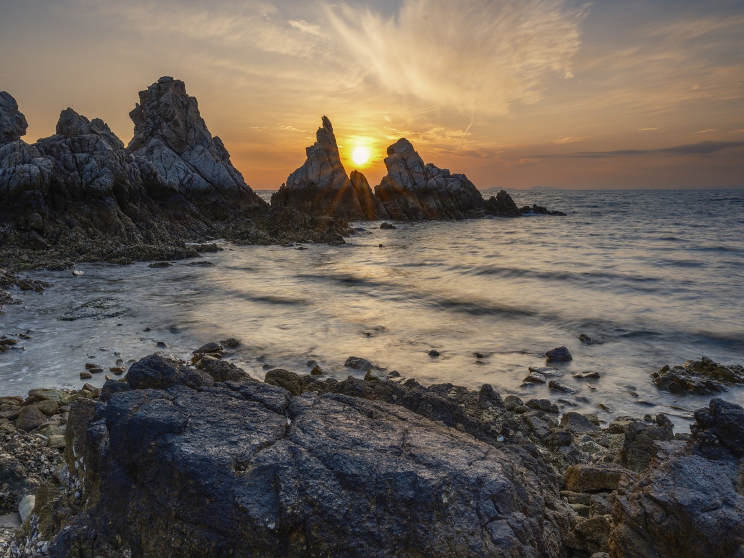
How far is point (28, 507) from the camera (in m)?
4.211
